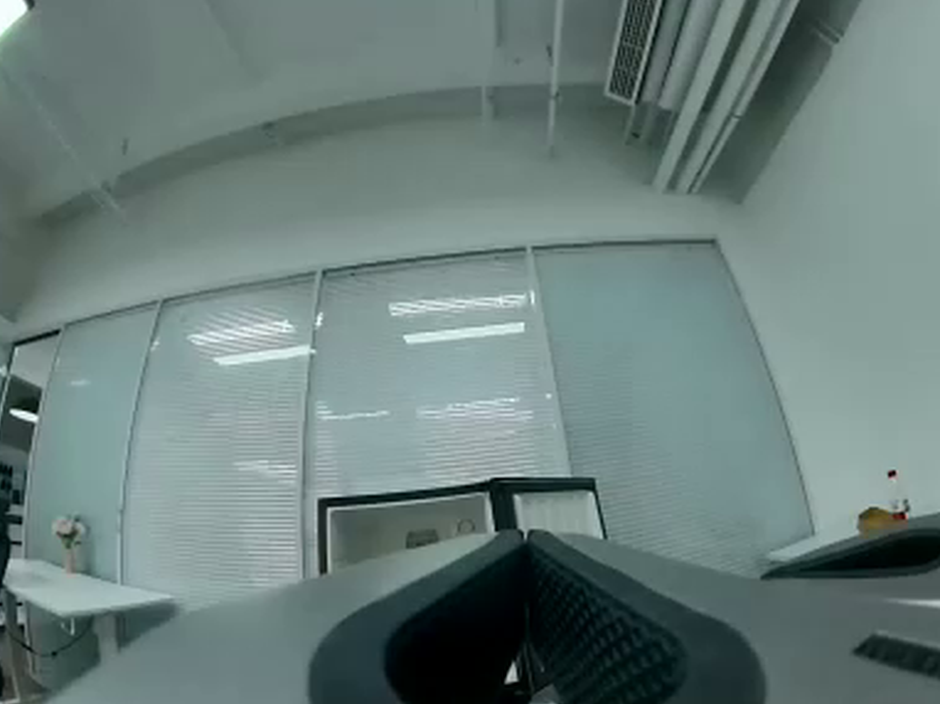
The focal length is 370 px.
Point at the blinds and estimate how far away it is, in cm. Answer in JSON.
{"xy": [431, 363], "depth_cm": 162.4}
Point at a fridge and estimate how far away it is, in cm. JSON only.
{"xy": [404, 525], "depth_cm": 94.5}
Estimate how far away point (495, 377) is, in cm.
160.4
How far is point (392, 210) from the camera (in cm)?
197.6
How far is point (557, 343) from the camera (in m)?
1.676
